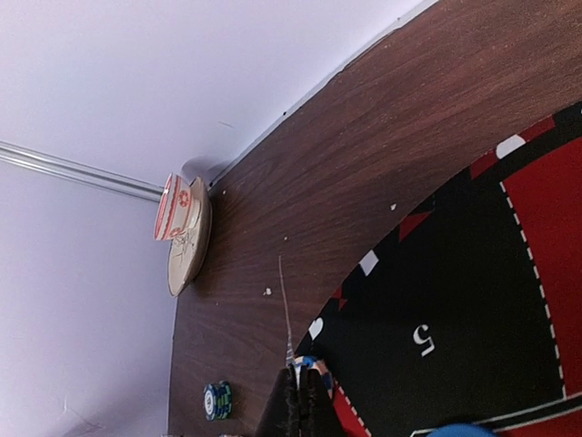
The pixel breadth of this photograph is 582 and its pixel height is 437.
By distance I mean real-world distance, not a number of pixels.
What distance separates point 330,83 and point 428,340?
0.721 feet

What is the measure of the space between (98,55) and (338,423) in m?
0.371

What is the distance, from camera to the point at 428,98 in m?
0.156

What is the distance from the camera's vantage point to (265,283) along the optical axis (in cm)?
26.4

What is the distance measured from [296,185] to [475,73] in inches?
6.52

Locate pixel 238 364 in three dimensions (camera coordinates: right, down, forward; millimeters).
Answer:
(-55, 143, 271)

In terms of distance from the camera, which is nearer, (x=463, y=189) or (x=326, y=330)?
(x=463, y=189)

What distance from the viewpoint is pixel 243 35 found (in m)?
0.241

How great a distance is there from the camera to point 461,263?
0.385 feet

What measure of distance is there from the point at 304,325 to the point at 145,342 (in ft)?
1.606

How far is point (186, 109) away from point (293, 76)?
0.150 meters

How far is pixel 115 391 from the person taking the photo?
0.476m

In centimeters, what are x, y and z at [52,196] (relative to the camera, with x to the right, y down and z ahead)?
(-49.4, -4.0, 49.2)

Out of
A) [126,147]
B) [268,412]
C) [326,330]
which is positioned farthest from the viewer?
[126,147]

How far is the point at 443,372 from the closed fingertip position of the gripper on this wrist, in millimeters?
64

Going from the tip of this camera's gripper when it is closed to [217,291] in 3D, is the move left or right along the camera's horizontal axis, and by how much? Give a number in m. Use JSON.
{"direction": "left", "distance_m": 0.096}

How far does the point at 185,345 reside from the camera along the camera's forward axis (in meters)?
0.439

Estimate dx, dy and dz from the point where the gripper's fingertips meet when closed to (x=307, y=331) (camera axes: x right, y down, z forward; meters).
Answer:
(0.007, 0.022, 0.102)

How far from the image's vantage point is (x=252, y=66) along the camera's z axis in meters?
0.280

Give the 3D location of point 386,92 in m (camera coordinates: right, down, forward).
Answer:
(0.060, -0.082, 0.189)

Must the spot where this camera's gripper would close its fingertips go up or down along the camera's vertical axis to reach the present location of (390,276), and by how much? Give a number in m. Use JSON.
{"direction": "up", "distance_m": 0.024}

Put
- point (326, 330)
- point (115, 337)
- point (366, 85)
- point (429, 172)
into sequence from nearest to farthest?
point (429, 172) < point (326, 330) < point (366, 85) < point (115, 337)

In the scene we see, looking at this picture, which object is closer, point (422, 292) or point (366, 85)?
point (422, 292)

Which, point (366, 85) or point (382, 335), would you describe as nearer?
point (382, 335)

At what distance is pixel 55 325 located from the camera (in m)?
0.444

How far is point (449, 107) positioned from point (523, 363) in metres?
0.126

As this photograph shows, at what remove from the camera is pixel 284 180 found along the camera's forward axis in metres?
0.281
